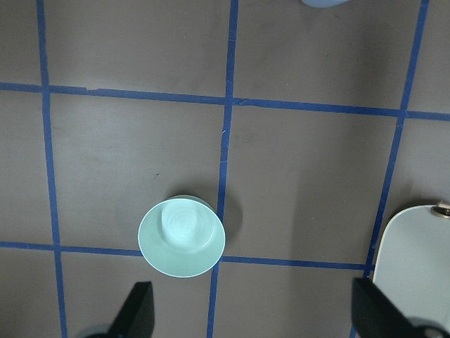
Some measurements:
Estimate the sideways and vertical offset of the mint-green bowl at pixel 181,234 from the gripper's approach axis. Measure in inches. 3.2 in left, 2.8 in down
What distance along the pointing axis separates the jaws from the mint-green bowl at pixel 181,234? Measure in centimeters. 32.0 cm
